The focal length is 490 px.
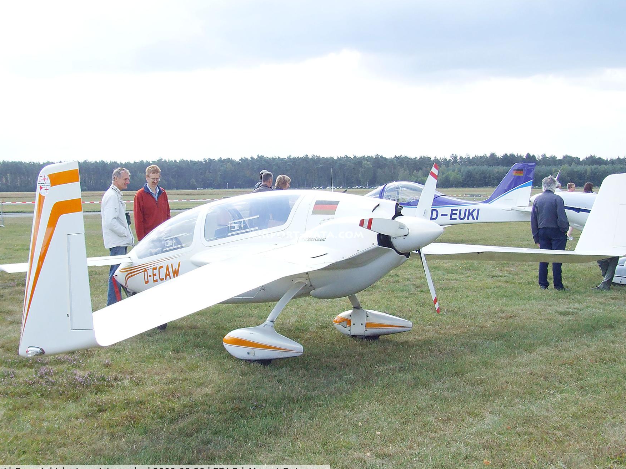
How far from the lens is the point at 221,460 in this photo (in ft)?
11.4

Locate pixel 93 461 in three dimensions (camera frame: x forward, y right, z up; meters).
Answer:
(3.45, -1.55, -1.60)

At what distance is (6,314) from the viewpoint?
7666 mm

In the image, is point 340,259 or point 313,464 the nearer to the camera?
point 313,464

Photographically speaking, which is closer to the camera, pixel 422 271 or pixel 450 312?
pixel 450 312

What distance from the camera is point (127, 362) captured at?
5.56 meters

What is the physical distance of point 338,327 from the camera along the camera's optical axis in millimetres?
6528

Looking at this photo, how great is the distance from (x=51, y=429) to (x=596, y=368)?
16.6 ft

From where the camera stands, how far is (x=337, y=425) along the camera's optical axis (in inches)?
155

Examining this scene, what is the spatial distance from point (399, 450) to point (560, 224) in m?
7.20

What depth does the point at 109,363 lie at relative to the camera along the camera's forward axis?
5.46 m

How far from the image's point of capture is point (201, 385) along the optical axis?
4.92 metres

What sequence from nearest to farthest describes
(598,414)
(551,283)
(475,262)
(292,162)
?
(598,414), (551,283), (475,262), (292,162)

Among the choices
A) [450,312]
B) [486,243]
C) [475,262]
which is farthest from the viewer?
[486,243]

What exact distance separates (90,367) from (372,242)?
3.34 metres

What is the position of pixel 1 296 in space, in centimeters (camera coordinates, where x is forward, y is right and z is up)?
(882, -563, -113)

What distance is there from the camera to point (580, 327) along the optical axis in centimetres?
662

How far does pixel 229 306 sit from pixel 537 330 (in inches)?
184

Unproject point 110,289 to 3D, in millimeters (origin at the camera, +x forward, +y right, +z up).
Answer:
(6885, -2855, -774)

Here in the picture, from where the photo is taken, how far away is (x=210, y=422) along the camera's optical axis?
13.3 ft

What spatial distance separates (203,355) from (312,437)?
2490 millimetres

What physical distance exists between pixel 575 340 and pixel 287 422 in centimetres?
396

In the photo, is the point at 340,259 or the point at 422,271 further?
the point at 422,271
